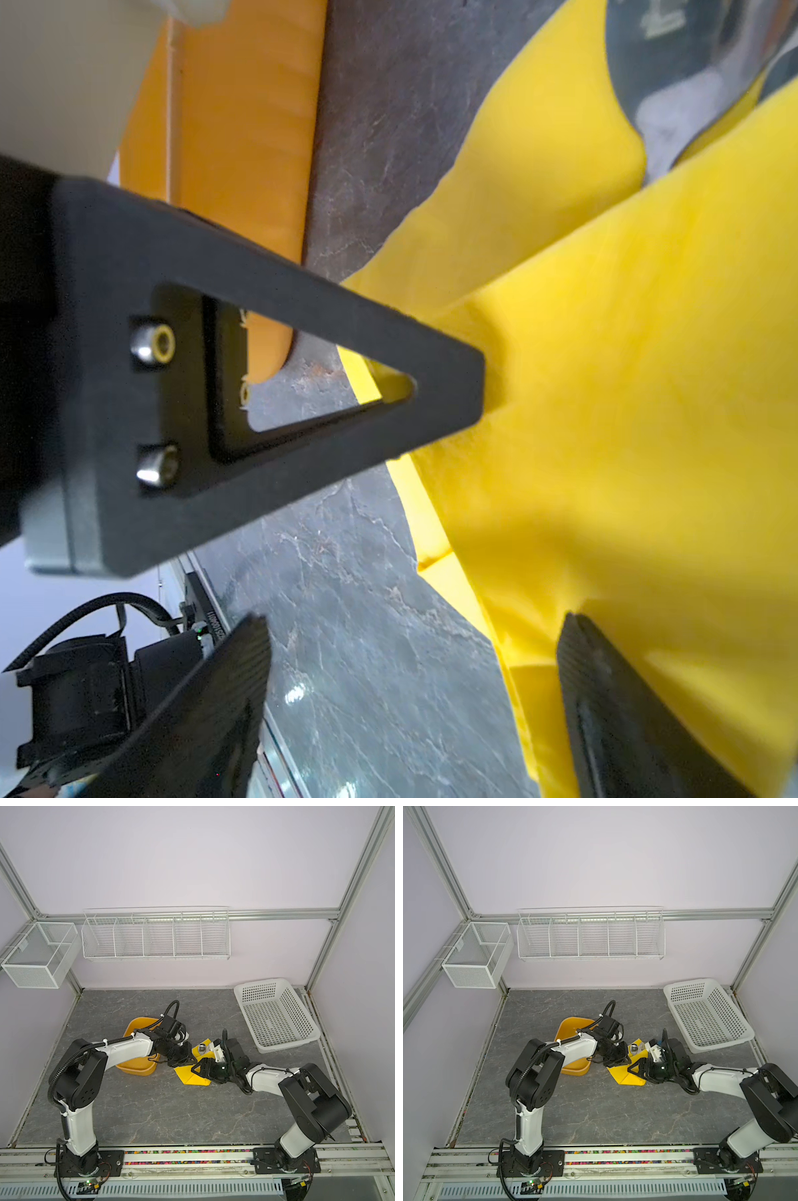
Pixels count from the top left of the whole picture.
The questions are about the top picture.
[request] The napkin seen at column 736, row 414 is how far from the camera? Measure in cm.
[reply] 7.9 cm
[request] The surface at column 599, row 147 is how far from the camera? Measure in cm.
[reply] 10.0 cm
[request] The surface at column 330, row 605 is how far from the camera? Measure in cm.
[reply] 24.0 cm
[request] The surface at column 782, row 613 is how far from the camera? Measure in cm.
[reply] 7.8 cm
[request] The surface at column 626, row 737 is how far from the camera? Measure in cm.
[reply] 6.3 cm
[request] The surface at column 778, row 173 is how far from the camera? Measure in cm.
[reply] 7.1 cm
